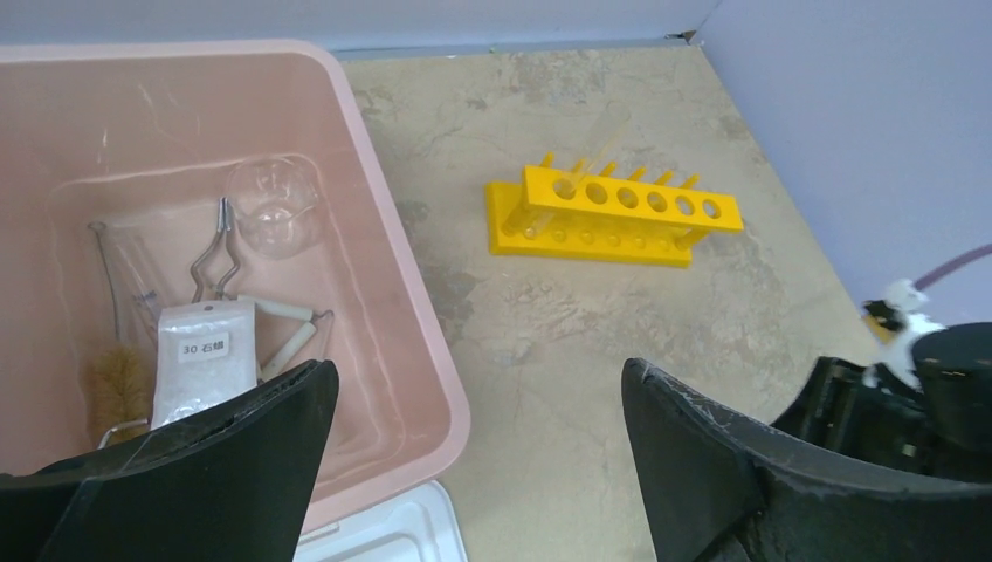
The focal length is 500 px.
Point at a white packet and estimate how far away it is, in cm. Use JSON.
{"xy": [208, 363], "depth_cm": 32.0}
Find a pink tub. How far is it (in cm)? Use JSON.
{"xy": [132, 120], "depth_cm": 32.2}
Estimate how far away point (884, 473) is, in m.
0.069
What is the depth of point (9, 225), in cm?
27.7
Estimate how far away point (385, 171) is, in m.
0.481
